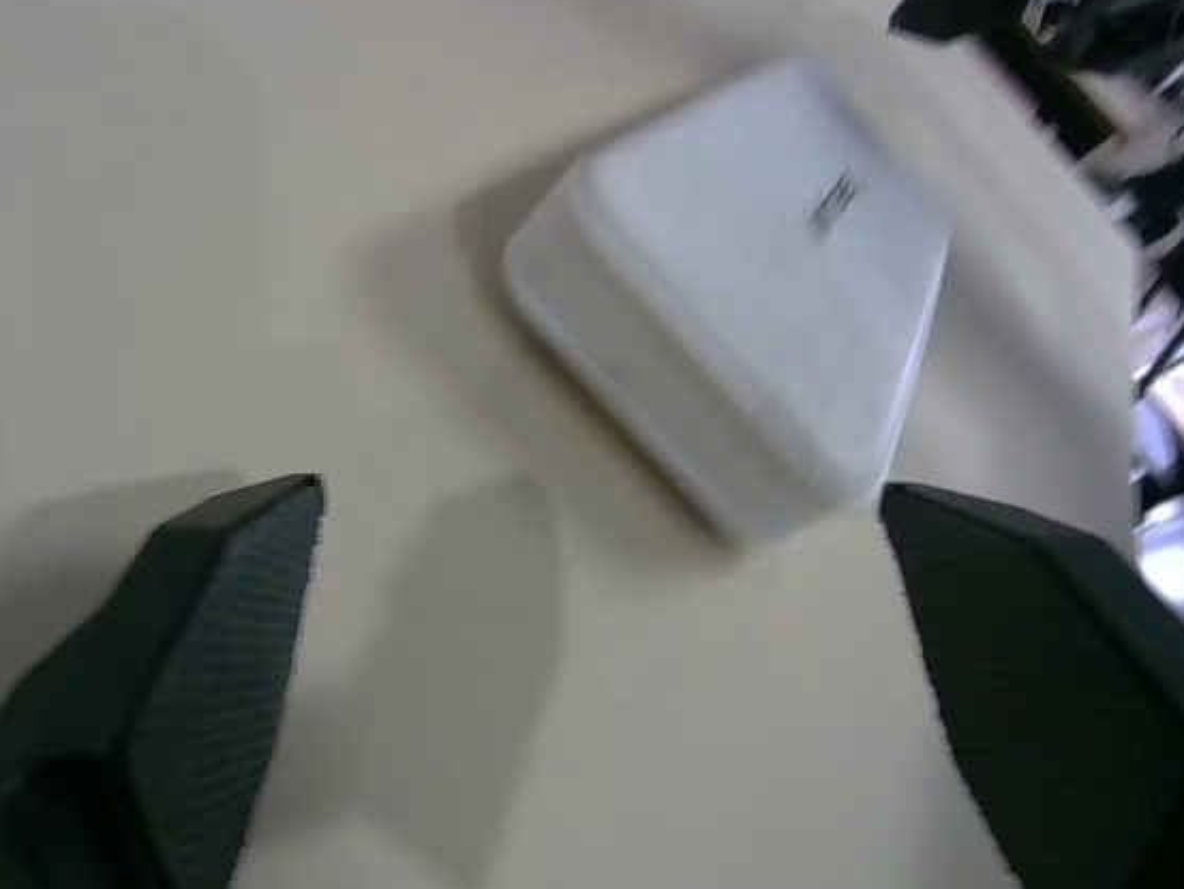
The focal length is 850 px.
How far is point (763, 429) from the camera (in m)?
0.142
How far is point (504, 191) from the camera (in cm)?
17.0
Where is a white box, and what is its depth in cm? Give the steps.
Pixel: (729, 268)
Edges: (618, 139), (897, 439)
Size in pixels = √((897 − 618)² + (439 − 139)²) = 410 px
Real size ≈ 7.5 cm
Depth = focal length × real size / size in pixels = 850 × 7.5 / 410 = 15.5 cm
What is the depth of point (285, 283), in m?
0.129
